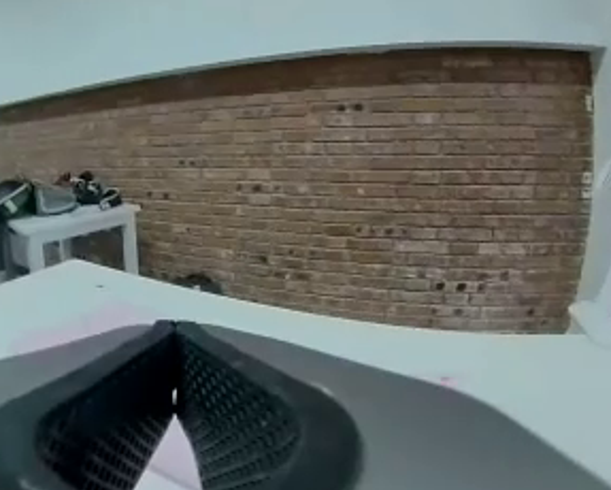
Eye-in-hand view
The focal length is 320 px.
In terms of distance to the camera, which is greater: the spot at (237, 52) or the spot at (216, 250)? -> The spot at (216, 250)
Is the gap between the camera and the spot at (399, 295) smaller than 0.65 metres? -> No
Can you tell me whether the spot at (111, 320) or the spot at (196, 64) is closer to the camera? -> The spot at (111, 320)
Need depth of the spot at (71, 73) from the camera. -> 1.29 metres
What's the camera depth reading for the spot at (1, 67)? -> 1.32 metres
